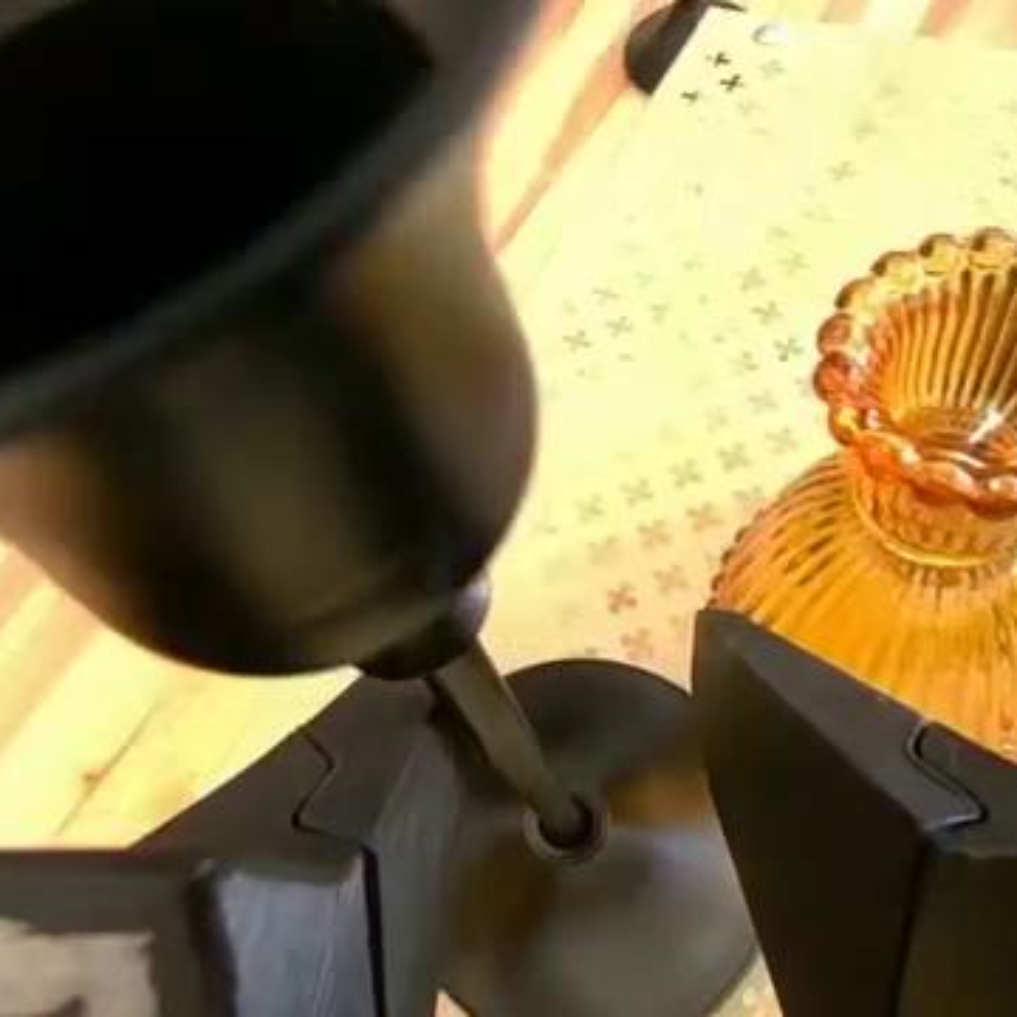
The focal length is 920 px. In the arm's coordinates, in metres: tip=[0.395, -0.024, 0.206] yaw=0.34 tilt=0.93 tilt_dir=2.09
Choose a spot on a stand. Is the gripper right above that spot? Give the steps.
Stand: at (603, 916)
Going straight down, the gripper lands at: (656, 789)
Gap right in the picture ≈ -0.010 m
Gap up in the picture ≈ -0.021 m
Picture right, in the arm's axes = (cos(yaw), sin(yaw)) = (cos(0.34), sin(0.34)) = (0.943, 0.333)
Picture up, in the arm's axes = (-sin(yaw), cos(yaw)) = (-0.333, 0.943)
Move = gap right × picture right + gap up × picture up = -0.010 × (0.943, 0.333) + (-0.021) × (-0.333, 0.943) = (-0.002, -0.023) m
New position = tip + move = (0.395, -0.024) + (-0.002, -0.023) = (0.393, -0.047) m
Length of the move = √((-0.002)² + (-0.023)²) = 0.023 m
Lined up (within 0.02 m)? 0.023 ≥ 0.02, so no
